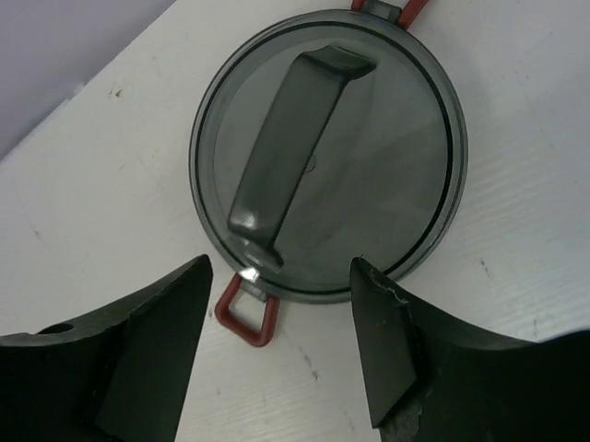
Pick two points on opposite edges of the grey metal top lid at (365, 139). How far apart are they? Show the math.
Physical size ≈ 14.3 cm
Edge pixels: (197, 208), (458, 102)
Size in the image = sqrt((458 - 197)^2 + (208 - 102)^2) = 282 px
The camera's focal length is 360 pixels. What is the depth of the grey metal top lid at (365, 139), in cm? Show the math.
Distance = focal length * physical size / size in the image = 360 * 14.3 / 282 = 18.3 cm
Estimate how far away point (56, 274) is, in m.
0.27
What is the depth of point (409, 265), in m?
0.17
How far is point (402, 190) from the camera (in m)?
0.16
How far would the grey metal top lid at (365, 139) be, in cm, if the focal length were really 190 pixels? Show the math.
Distance = focal length * physical size / size in the image = 190 * 14.3 / 282 = 9.6 cm
